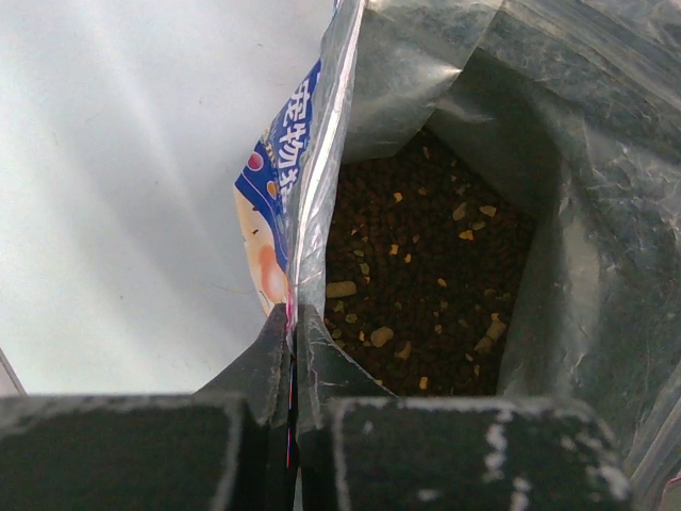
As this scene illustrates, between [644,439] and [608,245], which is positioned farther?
[608,245]

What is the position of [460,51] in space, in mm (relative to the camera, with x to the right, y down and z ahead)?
(44, -76, 174)

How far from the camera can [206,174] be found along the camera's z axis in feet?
1.38

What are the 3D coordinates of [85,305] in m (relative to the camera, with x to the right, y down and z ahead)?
(-0.252, 0.049, 0.432)

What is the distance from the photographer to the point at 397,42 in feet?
0.59

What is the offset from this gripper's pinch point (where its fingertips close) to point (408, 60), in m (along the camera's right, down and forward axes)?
(0.042, -0.097, 0.038)

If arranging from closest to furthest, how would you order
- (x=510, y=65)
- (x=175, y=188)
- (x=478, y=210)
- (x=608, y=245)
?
(x=510, y=65) < (x=608, y=245) < (x=478, y=210) < (x=175, y=188)

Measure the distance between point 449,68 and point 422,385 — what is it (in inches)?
8.16

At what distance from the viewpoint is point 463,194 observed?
32.0 centimetres

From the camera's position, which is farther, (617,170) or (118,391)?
(118,391)

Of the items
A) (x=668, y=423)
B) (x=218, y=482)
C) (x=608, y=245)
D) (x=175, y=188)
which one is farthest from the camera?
(x=175, y=188)

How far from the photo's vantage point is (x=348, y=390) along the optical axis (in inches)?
3.25

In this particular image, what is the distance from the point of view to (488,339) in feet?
1.05

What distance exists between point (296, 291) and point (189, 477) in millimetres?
100

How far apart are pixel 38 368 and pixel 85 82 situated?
28.9 cm

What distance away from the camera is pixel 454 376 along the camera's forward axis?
0.32 metres

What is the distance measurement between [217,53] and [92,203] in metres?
0.19

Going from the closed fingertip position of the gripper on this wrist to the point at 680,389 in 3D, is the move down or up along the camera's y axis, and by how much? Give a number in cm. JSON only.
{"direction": "down", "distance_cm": 2.1}

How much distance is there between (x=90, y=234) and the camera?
429 millimetres

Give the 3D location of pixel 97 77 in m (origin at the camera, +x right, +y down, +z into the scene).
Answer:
(-0.236, -0.173, 0.423)

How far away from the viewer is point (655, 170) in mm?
162

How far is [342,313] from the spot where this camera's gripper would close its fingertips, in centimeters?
17.2

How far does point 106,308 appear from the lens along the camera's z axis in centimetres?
43.1

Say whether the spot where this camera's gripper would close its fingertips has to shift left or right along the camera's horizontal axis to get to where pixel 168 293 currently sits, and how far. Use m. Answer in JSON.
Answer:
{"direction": "left", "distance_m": 0.151}

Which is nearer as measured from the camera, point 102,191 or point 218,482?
point 218,482

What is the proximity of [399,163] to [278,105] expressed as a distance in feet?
0.52

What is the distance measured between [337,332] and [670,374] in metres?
0.20
